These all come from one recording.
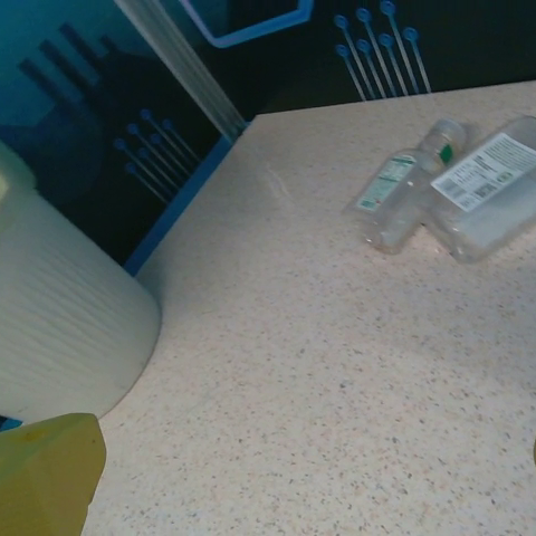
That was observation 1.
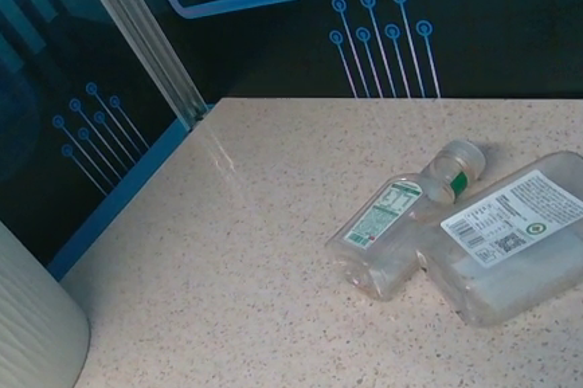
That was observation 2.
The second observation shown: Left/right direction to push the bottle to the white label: right.
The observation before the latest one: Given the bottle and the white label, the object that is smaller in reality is the white label.
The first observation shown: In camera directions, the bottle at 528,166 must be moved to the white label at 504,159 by 0.012 m to the left, 0.012 m up and 0.022 m forward.
